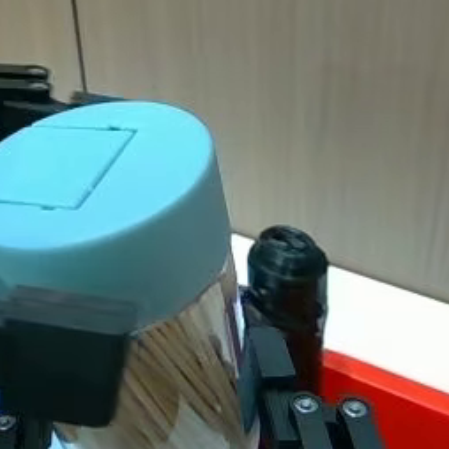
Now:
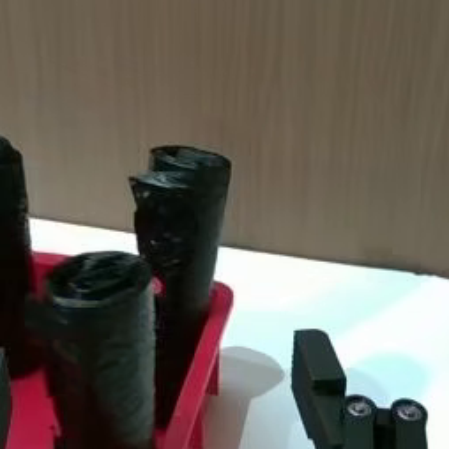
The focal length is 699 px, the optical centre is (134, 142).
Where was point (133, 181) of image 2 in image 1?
out of view
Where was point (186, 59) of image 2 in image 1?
out of view
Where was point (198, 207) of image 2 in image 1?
out of view
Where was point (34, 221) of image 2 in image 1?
hidden
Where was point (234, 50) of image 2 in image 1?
out of view
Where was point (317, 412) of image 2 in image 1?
on the gripper
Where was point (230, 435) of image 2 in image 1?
out of view
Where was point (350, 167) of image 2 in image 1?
out of view
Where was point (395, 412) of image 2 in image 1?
on the gripper
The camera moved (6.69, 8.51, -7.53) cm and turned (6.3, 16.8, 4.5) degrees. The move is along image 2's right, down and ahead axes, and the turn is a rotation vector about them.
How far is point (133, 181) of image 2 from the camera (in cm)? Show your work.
Same point in image 1: out of view, so can't triangulate
Depth by eye ≈ 38.4 cm
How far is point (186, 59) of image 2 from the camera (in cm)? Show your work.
Same point in image 1: out of view, so can't triangulate
Depth by eye ≈ 56.2 cm
